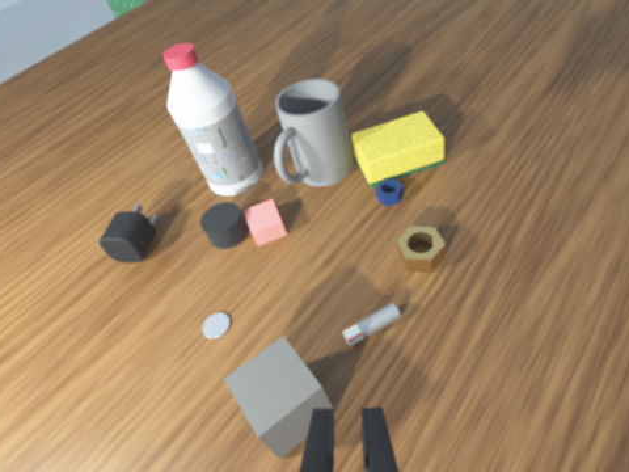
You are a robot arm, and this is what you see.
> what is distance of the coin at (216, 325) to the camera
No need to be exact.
It's roughly 42 cm from the lens.
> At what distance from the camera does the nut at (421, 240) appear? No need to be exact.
Somewhere near 42 cm.
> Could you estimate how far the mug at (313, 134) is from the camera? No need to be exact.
46 cm, roughly.
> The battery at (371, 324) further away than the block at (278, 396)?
Yes.
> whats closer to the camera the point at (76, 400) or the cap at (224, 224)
Closer: the point at (76, 400)
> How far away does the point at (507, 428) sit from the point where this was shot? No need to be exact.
About 31 cm from the camera.
